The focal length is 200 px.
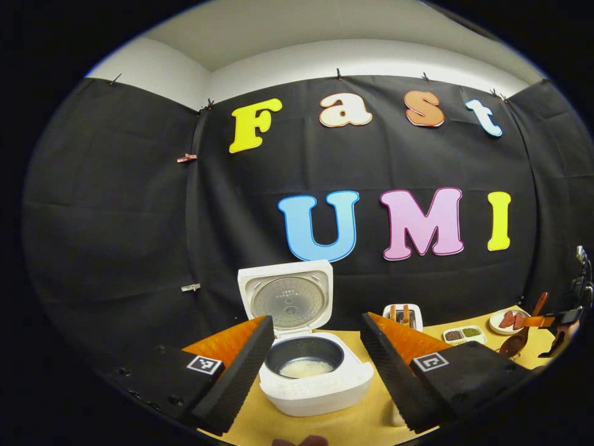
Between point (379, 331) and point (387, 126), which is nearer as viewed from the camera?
point (379, 331)

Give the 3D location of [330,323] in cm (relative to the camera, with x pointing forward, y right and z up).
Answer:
(75.5, 14.0, -49.6)

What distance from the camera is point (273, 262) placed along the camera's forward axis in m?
0.823

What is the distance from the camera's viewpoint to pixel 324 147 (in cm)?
76.2

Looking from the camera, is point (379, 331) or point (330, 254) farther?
point (330, 254)

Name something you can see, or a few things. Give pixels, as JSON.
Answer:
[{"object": "white rice cooker", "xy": [316, 387]}]

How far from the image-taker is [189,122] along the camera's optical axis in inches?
34.94

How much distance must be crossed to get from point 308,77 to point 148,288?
1378 millimetres

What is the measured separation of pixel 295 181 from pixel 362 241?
381mm

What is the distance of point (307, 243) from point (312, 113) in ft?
2.146

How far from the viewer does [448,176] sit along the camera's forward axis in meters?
0.607

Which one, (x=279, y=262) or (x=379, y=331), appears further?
(x=279, y=262)

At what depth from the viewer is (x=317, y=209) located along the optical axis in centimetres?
77.5

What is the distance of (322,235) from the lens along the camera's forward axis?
770 mm

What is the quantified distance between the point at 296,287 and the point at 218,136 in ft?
2.978

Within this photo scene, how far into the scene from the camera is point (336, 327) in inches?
29.51

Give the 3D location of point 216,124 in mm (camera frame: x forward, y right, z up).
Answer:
(894, -446, 608)

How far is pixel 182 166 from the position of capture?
879mm
